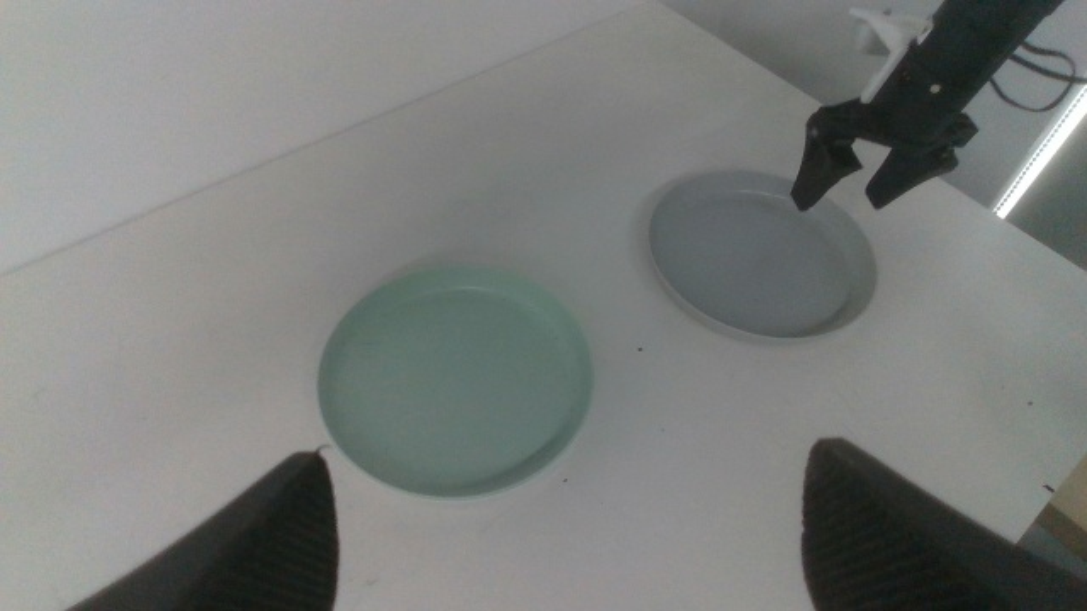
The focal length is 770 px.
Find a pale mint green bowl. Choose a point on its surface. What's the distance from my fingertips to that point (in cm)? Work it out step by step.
Where the fingertips would meet: at (568, 506), depth ≈ 11.9 cm
Pale mint green bowl: at (454, 381), depth ≈ 55.6 cm
Ahead = object depth − fingertip depth = 55.6 − 11.9 = 43.7 cm
Right of the fingertips ≈ -6.8 cm
Down from the fingertips ≈ 2.3 cm
Distance = √(ahead² + right² + down²) = √(43.7² + (-6.8)² + 2.3²) = 44.3 cm
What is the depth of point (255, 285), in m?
0.607
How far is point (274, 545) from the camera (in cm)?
9.6
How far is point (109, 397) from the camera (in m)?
0.531
